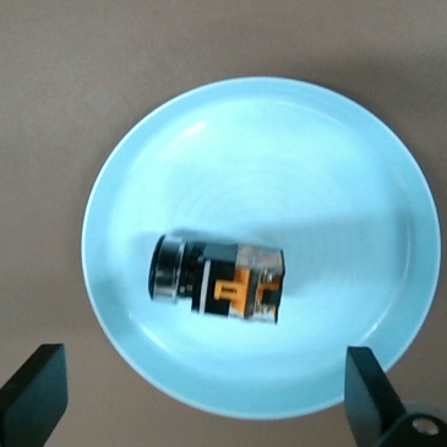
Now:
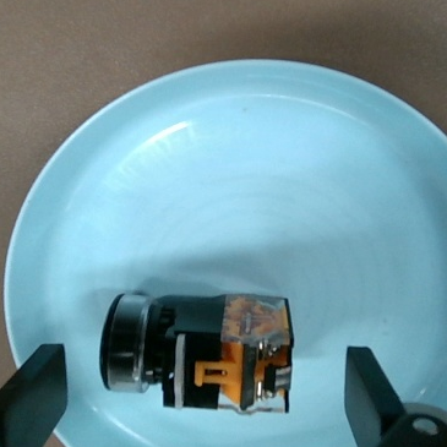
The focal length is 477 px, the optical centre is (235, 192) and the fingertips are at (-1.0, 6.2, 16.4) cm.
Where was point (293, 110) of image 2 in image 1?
[298, 115]
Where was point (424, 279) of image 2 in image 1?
[381, 247]
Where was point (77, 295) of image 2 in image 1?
[131, 234]
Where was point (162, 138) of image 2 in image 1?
[202, 127]
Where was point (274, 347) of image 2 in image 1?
[271, 276]
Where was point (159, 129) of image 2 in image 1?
[201, 119]
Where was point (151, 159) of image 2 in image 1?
[193, 141]
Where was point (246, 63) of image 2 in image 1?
[268, 79]
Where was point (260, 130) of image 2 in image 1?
[273, 127]
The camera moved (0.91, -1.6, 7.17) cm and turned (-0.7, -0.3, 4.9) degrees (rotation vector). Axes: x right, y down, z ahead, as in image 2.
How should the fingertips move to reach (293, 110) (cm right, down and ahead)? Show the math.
In image 1: (298, 115)
Lens distortion: small
With the camera's turn undone = (298, 115) rotated by (0.7, 0.3, -4.9) degrees = (294, 104)
Shift in y = 104 − 110 = -6 px, too small to triangulate
Depth by eye ≈ 16.6 cm
Right of the camera = (x − centre x) × depth ÷ focal length = (293 − 235) × 16.6 ÷ 477 = 2.0 cm
Down from the camera = (y − centre y) × depth ÷ focal length = (110 − 192) × 16.6 ÷ 477 = -2.9 cm
Offset = (right, down, depth) − fingertips = (2.0, -2.9, 16.6) − (-1.0, 6.2, 16.4) = (3.0, -9.1, 0.2) cm
Between the fingers? no
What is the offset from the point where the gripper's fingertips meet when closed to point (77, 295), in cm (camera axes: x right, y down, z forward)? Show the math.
In image 1: (131, 234)
Lens distortion: small
With the camera's turn undone = (131, 234) rotated by (0.7, 0.3, -4.9) degrees = (137, 237)
Shift in x = 137 − 77 = 60 px
Pixels from centre = 137 − 235 = -98 px
Depth = (focal length × move right − pixels from centre × move ahead) ÷ shift = (477 × 0.91 − (-98) × 7.17) ÷ 60 = (434.07 − (-702.66)) ÷ 60 = 1136.73 ÷ 60 = 18.9 cm
Right of the camera = (x − centre x) × depth ÷ focal length = (77 − 235) × 18.9 ÷ 477 = -6.3 cm
Down from the camera = (y − centre y) × depth ÷ focal length = (295 − 192) × 18.9 ÷ 477 = 4.1 cm
Offset = (right, down, depth) − fingertips = (-6.3, 4.1, 18.9) − (-1.0, 6.2, 16.4) = (-5.3, -2.1, 2.5) cm
Between the fingers? no
